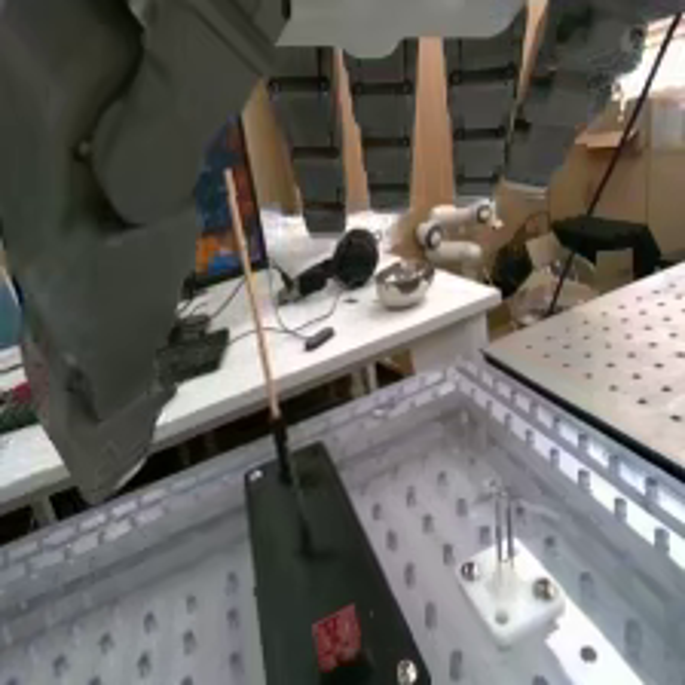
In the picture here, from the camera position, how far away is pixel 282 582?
0.238 metres

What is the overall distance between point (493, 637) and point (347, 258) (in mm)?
833

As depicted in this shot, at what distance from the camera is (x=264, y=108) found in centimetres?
242.9

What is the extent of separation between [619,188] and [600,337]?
2.723 m

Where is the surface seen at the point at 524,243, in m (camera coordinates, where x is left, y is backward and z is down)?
(-1.289, -3.038, -0.537)

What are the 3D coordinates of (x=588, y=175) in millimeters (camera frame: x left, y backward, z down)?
(-1586, -2733, -818)

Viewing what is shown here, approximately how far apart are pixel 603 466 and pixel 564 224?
2.398 meters

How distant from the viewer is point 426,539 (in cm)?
25.3

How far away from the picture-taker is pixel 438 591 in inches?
8.73

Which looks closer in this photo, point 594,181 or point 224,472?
point 224,472

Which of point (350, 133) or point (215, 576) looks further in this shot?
point (350, 133)

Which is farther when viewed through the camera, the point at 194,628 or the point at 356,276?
the point at 356,276

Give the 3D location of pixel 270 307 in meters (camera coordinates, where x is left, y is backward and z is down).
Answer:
(0.187, -1.024, -0.062)

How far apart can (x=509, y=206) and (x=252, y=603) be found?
10.210 ft

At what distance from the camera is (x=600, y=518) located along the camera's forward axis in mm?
236

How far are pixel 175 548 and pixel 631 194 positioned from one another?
9.887 ft

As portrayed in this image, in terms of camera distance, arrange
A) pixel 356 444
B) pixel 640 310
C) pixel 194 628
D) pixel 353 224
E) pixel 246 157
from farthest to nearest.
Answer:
1. pixel 353 224
2. pixel 246 157
3. pixel 640 310
4. pixel 356 444
5. pixel 194 628

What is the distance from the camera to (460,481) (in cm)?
28.8

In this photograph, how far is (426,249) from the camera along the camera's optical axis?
2.552 metres

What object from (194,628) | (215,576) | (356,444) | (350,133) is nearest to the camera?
(194,628)

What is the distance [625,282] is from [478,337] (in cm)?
166.7

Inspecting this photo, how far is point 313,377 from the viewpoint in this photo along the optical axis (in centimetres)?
69.5

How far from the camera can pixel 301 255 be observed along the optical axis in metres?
1.071
